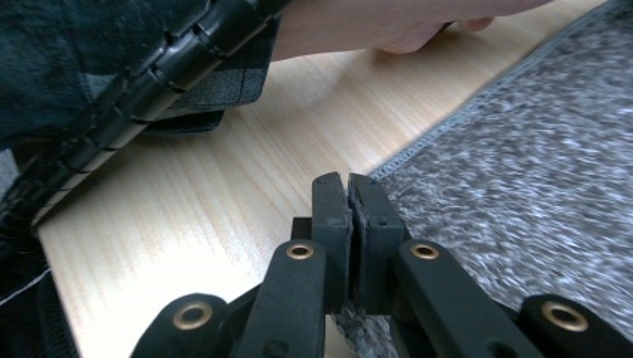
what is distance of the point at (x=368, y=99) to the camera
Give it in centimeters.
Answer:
14.6 cm
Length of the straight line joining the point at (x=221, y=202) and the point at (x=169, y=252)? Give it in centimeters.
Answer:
2.5 cm
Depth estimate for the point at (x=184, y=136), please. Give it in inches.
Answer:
5.4 in
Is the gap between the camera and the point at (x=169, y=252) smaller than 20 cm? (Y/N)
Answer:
Y
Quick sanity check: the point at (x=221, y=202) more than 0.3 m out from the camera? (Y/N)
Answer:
N
